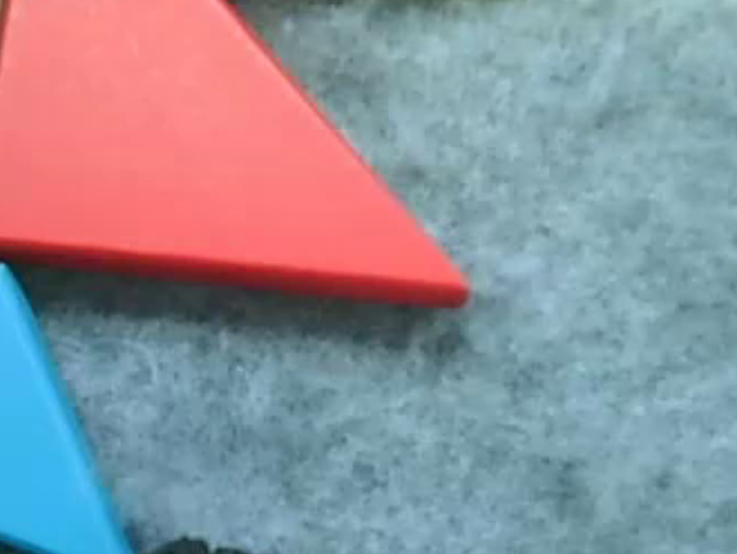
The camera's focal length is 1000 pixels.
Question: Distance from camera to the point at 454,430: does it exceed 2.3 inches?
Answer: yes

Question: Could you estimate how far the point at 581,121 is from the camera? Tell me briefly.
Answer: Close to 5.9 inches.

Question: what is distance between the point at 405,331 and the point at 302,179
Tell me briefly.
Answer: 1.0 inches or so.

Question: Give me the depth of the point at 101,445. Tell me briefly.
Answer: The camera is 5.3 inches from the point at 101,445.

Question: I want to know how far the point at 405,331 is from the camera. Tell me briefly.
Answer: It's roughly 5.6 inches from the lens.

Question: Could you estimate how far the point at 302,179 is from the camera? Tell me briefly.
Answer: 5.3 inches from the camera.

